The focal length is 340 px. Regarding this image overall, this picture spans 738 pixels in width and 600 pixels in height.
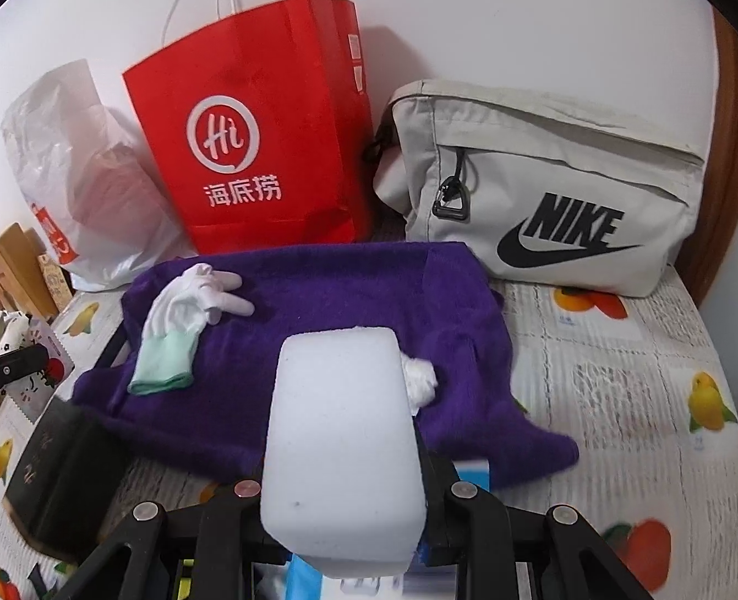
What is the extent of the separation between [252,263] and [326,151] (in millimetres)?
133

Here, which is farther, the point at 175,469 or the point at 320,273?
the point at 320,273

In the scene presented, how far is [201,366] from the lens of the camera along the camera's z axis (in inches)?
10.41

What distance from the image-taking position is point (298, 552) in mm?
60

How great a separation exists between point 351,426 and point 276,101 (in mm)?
282

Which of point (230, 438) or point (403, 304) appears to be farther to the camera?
point (403, 304)

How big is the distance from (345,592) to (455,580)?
45 mm

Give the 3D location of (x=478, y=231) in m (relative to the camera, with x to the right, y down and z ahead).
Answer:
(0.095, -0.061, 0.281)

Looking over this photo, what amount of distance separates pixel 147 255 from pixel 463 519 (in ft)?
1.46

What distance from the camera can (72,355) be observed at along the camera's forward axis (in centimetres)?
30.7

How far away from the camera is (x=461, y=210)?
277 mm

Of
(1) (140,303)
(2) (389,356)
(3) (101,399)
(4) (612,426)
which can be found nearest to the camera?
(2) (389,356)

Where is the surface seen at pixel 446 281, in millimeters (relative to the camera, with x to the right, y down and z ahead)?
(61, -15, 263)

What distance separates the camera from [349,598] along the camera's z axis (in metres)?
0.10

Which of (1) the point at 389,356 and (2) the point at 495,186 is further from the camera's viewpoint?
(2) the point at 495,186

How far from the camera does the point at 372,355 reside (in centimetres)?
8.8

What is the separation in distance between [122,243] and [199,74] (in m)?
0.23

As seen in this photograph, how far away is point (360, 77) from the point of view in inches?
11.72

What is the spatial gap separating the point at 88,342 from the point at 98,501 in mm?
240

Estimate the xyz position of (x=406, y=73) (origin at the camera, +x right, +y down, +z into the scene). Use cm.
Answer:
(4.5, -26.0, 32.2)

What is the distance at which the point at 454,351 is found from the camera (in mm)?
218

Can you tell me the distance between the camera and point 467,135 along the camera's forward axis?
251mm

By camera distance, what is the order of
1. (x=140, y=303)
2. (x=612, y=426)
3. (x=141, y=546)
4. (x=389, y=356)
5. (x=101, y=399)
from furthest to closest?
1. (x=140, y=303)
2. (x=101, y=399)
3. (x=612, y=426)
4. (x=389, y=356)
5. (x=141, y=546)
